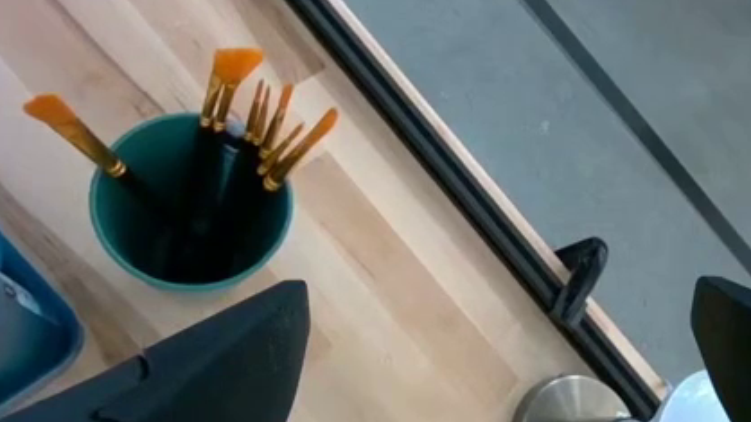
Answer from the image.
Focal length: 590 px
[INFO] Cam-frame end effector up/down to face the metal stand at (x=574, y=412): down
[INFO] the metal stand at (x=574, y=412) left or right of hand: right
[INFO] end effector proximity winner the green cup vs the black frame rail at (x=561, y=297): green cup
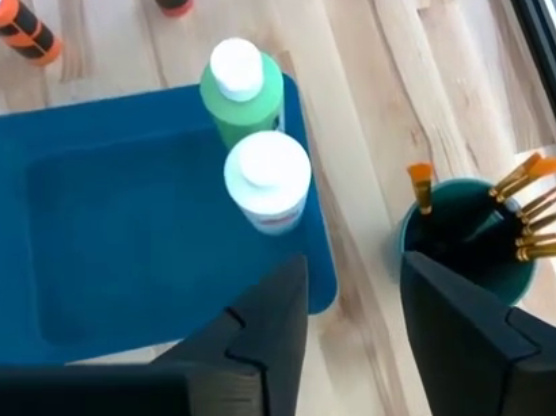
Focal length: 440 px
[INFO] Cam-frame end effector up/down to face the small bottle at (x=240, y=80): up
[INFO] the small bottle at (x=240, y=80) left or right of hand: left
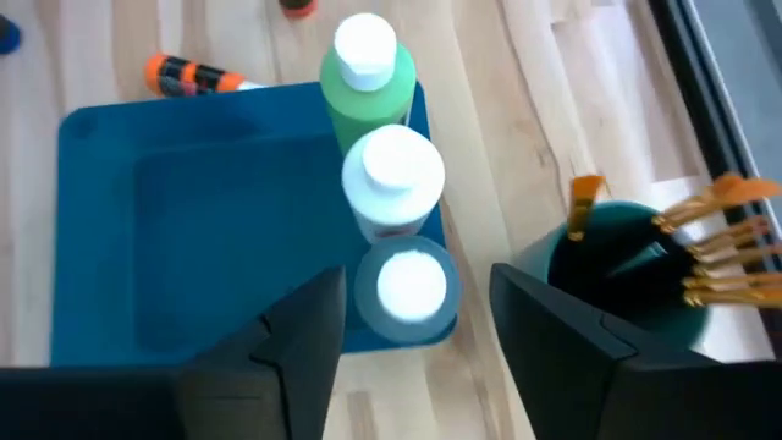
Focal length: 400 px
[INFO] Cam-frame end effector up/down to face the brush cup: down
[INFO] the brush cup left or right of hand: right
